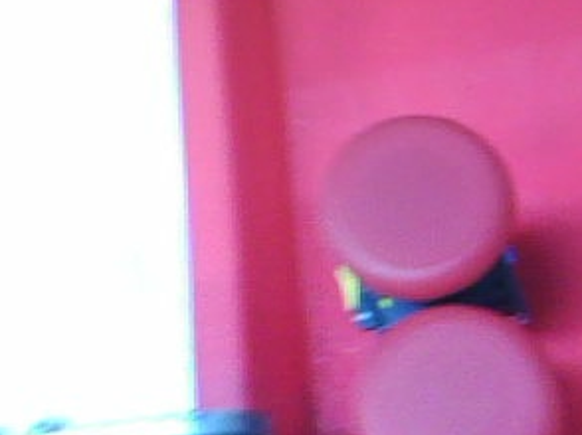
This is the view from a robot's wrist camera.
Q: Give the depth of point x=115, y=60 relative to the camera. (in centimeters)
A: Looks like 31.2 centimeters.
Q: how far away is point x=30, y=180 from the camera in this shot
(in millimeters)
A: About 304 millimeters from the camera.
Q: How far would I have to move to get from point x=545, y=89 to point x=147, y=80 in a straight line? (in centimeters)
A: Best guess: 12.1 centimeters.
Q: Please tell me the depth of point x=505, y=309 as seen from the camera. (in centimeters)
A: That's 21.6 centimeters.
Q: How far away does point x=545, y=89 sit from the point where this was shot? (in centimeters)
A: Close to 27.0 centimeters.
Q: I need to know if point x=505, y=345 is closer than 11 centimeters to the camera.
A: Nope
